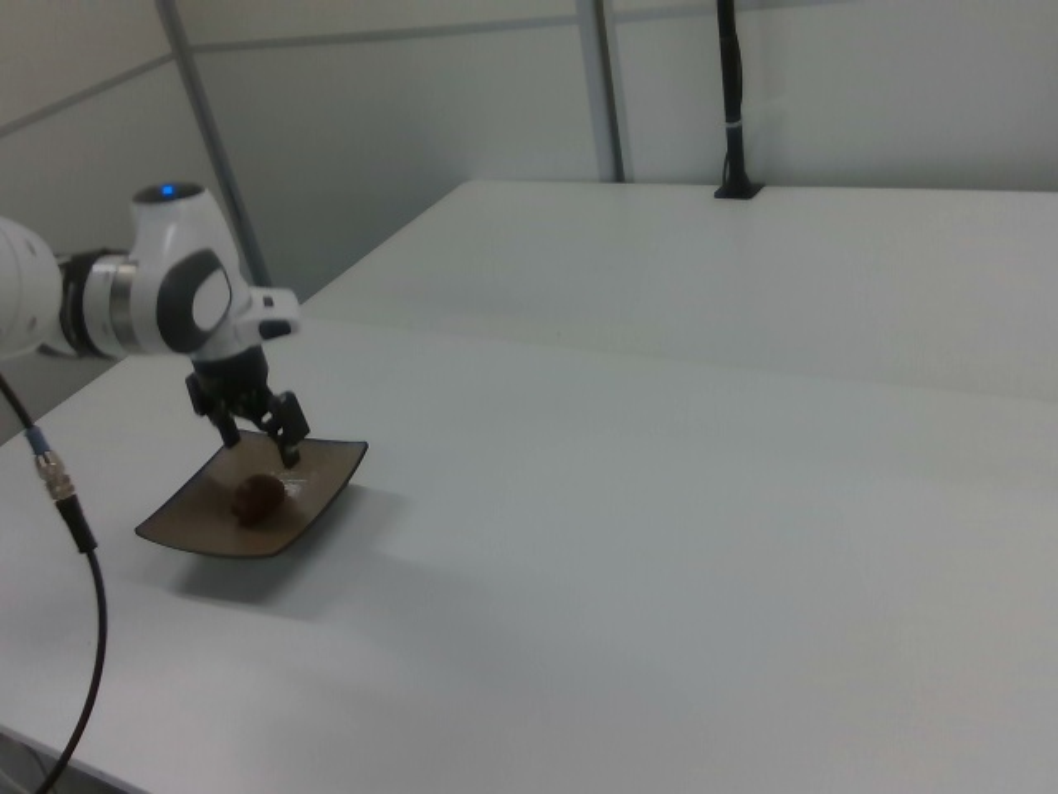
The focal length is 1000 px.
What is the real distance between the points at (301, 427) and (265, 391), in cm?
5.7
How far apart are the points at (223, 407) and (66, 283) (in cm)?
25.3
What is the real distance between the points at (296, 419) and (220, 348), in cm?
12.3
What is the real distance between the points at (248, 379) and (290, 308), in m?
0.09
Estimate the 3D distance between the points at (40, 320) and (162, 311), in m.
0.19
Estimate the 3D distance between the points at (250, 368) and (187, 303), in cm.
17.3
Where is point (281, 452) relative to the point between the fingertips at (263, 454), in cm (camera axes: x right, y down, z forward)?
3.3, -0.4, -4.5
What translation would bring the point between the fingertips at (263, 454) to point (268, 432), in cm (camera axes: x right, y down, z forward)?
2.2, -2.8, -6.0
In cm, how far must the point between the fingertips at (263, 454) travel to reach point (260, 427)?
7.6
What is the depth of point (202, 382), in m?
1.09
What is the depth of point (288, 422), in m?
1.11
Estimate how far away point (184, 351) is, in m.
0.95
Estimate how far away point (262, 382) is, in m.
1.11
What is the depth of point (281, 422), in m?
1.11
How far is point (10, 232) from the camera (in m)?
0.70
